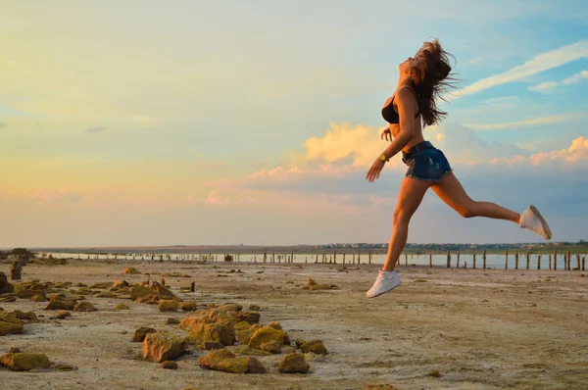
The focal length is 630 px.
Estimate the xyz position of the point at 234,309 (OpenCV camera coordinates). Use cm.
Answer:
(-100, 193, 1058)

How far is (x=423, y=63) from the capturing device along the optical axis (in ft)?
19.5

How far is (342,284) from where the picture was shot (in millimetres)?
25719

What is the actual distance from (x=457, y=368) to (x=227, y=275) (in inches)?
1119

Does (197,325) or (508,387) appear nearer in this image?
(508,387)

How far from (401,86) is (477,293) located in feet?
49.9

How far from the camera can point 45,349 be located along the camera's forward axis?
24.0 ft

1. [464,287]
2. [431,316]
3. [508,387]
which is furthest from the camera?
[464,287]

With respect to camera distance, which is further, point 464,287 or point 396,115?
point 464,287

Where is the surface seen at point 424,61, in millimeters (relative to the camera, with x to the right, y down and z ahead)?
(1238, -1266, 5930)

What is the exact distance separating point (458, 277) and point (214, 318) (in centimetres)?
3051

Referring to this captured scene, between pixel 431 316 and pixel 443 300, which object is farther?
pixel 443 300

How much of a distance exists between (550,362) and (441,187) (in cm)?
251

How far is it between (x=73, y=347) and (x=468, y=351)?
475 centimetres

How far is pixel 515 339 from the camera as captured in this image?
855 centimetres

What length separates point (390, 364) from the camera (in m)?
6.63

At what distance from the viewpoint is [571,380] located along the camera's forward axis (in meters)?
5.78

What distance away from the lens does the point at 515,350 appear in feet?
24.8

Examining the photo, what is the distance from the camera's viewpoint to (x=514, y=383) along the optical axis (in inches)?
221

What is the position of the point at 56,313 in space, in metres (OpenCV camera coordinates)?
(-4.20, 2.09, 11.07)

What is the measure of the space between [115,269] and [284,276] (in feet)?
45.7

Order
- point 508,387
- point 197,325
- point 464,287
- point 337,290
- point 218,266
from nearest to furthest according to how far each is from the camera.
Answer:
point 508,387 → point 197,325 → point 337,290 → point 464,287 → point 218,266

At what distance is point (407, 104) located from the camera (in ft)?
19.0
